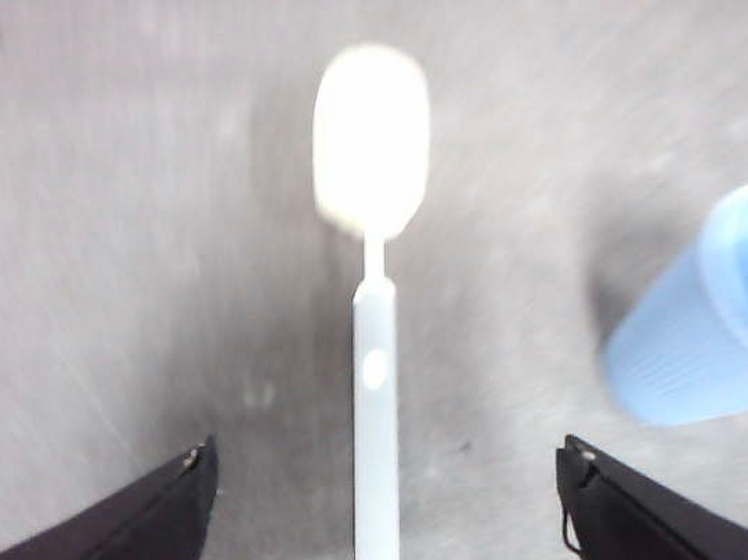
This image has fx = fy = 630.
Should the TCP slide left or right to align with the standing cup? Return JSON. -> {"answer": "right"}
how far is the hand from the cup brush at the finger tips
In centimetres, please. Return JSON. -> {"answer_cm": 15.9}
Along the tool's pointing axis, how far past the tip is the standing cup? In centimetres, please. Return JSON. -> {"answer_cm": 9.0}
